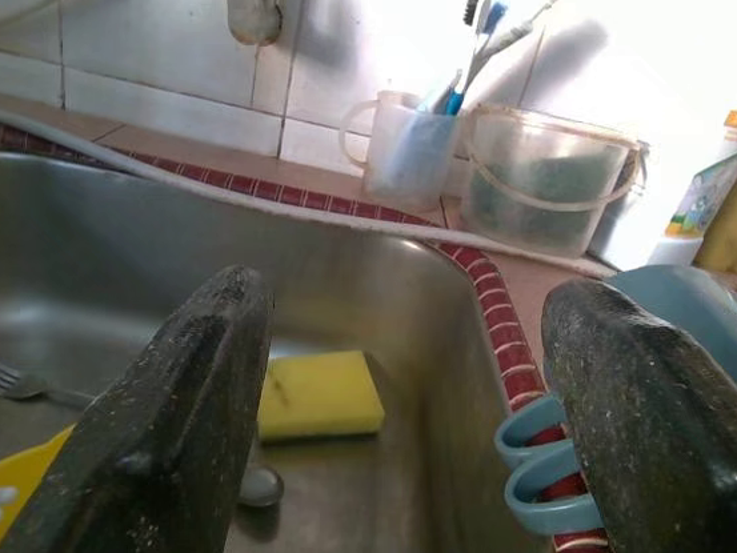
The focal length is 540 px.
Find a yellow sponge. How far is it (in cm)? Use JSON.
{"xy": [321, 395], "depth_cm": 41.3}
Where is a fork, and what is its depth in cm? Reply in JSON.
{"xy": [1, 379], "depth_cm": 39.0}
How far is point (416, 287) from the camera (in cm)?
40.7
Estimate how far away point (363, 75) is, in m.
0.445
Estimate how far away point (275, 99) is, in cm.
45.6
